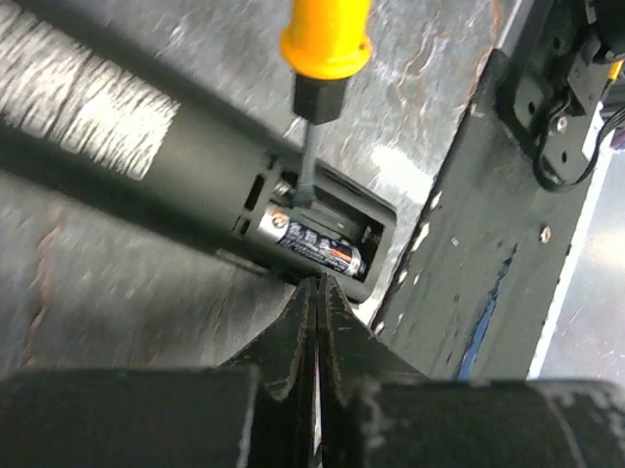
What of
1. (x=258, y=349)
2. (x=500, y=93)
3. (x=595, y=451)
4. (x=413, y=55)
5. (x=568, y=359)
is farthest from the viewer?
(x=568, y=359)

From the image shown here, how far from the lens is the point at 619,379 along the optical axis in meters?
0.322

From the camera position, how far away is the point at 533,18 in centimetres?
22.0

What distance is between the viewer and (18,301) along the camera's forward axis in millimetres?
110

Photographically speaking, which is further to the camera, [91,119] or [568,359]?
[568,359]

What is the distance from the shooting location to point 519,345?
0.236m

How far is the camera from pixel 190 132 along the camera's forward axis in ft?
0.377

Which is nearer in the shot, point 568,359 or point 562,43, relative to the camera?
point 562,43

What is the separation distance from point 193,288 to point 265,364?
6.0 cm

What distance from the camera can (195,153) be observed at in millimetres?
116

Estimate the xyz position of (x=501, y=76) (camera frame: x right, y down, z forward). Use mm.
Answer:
(88, -73, 214)

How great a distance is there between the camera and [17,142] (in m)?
0.096

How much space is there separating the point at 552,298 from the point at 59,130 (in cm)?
24.8

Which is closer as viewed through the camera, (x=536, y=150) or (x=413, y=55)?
(x=413, y=55)

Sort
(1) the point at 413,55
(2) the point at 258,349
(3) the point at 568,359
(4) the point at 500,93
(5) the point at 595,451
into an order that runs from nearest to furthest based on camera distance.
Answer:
1. (5) the point at 595,451
2. (2) the point at 258,349
3. (1) the point at 413,55
4. (4) the point at 500,93
5. (3) the point at 568,359

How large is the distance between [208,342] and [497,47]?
0.599 ft

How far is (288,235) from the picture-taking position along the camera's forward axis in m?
0.137

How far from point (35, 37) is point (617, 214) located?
32.8 centimetres

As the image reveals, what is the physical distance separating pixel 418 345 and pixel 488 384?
167 mm

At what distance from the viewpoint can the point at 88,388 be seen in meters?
0.034

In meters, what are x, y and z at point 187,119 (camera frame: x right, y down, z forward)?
(-0.030, -0.028, 0.115)

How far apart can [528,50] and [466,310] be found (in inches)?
4.89

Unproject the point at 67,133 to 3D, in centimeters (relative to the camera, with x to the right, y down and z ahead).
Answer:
(-5.2, -2.1, 9.9)
